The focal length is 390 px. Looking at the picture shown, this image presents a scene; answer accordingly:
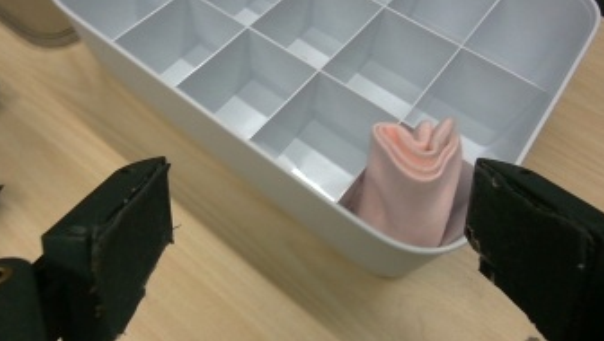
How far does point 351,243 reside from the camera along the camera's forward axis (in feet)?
0.690

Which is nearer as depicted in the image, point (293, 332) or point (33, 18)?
point (293, 332)

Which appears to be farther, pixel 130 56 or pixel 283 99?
pixel 283 99

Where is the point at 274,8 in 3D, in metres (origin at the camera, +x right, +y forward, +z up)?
(-0.020, 0.277, 0.118)

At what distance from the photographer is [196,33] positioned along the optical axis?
1.027 ft

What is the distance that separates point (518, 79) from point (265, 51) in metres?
0.170

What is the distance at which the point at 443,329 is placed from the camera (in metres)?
0.236

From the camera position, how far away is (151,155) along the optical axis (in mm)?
279

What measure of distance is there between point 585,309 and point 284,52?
22.5cm

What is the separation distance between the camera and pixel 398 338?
0.763 ft

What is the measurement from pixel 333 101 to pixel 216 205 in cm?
10.6

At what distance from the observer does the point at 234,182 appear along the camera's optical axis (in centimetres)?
27.2

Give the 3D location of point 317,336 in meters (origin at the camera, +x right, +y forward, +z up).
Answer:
(0.009, 0.230, -0.096)

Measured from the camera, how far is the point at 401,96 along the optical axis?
31.4 centimetres

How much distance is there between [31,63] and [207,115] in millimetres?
217

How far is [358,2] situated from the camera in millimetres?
294

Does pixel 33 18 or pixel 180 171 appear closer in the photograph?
pixel 180 171

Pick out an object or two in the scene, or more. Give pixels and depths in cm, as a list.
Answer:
- pink cloth (414, 182): 18.5 cm
